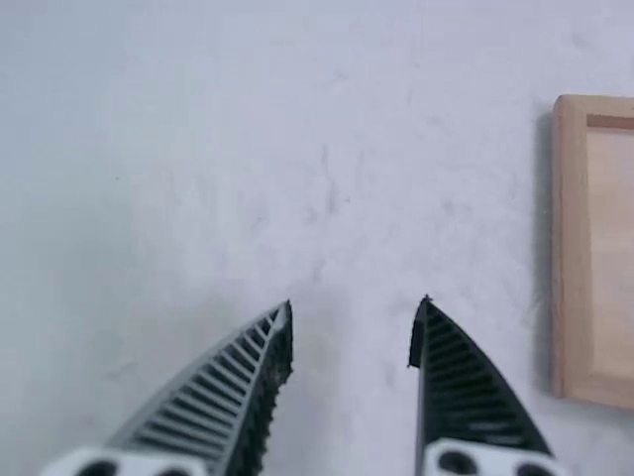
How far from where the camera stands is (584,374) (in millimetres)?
153

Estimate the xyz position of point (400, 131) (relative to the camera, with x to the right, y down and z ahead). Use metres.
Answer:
(0.042, -0.045, 0.201)

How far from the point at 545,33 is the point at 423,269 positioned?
0.127 metres

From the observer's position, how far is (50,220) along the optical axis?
0.195m

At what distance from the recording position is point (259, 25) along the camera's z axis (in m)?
0.224

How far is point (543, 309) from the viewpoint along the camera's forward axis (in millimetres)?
169

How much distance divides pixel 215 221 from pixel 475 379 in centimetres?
12.3

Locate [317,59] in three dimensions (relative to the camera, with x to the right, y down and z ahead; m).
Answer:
(0.005, -0.083, 0.217)

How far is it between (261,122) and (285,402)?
12.1 cm

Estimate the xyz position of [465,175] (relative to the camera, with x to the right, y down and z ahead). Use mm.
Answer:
(67, -24, 190)

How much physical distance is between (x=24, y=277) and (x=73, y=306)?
2.6 centimetres

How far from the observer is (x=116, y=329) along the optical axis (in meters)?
0.180

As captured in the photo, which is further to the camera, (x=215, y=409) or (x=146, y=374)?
(x=146, y=374)

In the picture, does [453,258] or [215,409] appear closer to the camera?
[215,409]

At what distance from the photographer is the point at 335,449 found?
0.530 feet

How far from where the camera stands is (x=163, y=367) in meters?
0.174

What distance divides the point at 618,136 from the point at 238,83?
0.166m

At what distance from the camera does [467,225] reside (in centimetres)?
18.2

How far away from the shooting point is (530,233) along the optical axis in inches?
7.01

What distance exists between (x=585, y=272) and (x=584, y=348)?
0.090 ft
